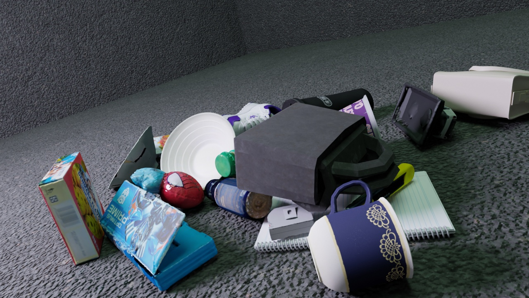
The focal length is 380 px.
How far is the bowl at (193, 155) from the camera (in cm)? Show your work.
Endpoints: (215, 113), (186, 173)
Physical span ~ 13.7 cm
Apparent span = sqrt((215 - 186)**2 + (173 - 113)**2) = 67 px
Distance = focal length * physical span / apparent span = 380 * 13.7 / 67 = 77.7 cm
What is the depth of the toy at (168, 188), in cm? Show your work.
Endpoints: (138, 169), (199, 204)
Physical span ~ 12.6 cm
Apparent span = sqrt((199 - 138)**2 + (204 - 169)**2) = 70 px
Distance = focal length * physical span / apparent span = 380 * 12.6 / 70 = 68.4 cm
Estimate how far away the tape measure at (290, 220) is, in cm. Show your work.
Endpoints: (269, 225), (312, 217)
Physical span ~ 6.1 cm
Apparent span = sqrt((312 - 269)**2 + (225 - 217)**2) = 44 px
Distance = focal length * physical span / apparent span = 380 * 6.1 / 44 = 52.7 cm
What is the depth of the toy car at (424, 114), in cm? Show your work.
Endpoints: (395, 106), (451, 132)
Physical span ~ 12.1 cm
Apparent span = sqrt((451 - 395)**2 + (132 - 106)**2) = 62 px
Distance = focal length * physical span / apparent span = 380 * 12.1 / 62 = 74.2 cm
